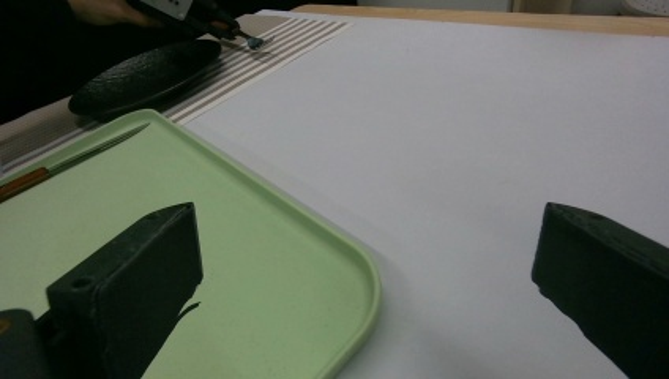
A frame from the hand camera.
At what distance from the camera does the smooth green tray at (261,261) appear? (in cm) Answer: 20.1 cm
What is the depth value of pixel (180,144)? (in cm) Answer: 32.7 cm
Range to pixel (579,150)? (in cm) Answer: 21.7 cm
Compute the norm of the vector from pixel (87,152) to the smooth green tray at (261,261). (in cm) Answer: 28.0 cm
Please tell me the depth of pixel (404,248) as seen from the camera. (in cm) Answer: 19.1 cm
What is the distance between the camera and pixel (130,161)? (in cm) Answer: 32.5 cm
